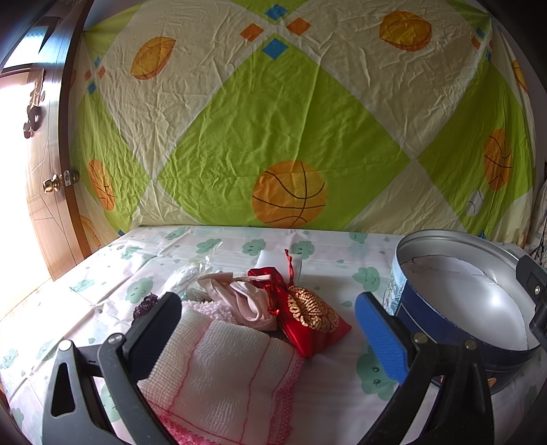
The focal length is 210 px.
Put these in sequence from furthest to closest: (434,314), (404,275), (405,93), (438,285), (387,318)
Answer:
(405,93) > (438,285) > (404,275) > (434,314) > (387,318)

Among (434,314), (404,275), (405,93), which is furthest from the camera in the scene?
(405,93)

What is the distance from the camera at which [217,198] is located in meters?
0.42

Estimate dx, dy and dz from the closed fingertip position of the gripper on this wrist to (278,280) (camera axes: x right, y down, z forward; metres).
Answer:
(0.012, 0.015, 0.092)

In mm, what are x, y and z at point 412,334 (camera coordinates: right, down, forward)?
(60, 42, 64)

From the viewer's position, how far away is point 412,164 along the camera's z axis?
0.32 m

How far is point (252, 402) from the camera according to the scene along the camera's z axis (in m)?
0.10

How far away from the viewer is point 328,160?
346 mm

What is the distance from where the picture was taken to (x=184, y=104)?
0.34m

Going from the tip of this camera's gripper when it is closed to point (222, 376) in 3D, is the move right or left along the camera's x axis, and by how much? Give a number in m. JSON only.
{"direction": "left", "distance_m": 0.029}

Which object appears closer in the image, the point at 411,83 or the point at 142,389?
the point at 142,389

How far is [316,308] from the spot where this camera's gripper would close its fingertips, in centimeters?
7.9

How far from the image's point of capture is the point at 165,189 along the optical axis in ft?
1.44

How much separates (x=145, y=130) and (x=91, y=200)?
40.6 cm

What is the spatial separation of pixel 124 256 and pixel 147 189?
17.7 cm

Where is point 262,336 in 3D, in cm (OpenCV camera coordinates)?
(-0.4, 7.8, 14.7)

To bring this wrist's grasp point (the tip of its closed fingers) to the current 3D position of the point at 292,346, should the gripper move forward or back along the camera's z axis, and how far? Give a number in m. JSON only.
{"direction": "forward", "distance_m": 0.022}

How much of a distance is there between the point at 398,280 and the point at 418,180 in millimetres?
281

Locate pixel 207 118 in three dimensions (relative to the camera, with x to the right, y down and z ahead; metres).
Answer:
(-0.116, -0.223, 0.350)

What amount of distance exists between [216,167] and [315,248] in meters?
0.25

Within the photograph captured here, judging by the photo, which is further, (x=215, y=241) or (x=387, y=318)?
(x=215, y=241)

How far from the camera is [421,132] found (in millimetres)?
278

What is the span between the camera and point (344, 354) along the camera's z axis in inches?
6.64

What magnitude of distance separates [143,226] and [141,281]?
30.5 centimetres

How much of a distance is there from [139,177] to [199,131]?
20.7cm

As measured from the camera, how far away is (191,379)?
103 mm
